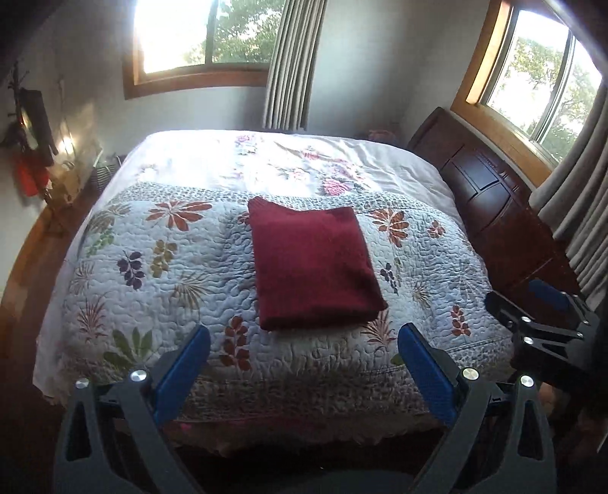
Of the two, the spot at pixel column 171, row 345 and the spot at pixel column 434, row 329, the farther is the spot at pixel column 434, row 329.
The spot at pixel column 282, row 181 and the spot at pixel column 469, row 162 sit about 1150 millimeters from each other.
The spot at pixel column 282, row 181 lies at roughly 1059 millimeters from the camera.
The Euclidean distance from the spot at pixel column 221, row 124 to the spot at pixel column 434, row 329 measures 2217 millimeters.
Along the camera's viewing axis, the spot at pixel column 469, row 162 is 1086 millimeters out.
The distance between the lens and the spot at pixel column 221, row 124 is 1812 millimeters.
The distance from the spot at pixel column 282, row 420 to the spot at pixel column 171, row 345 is 318 millimeters.
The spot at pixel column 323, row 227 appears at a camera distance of 486 millimeters.
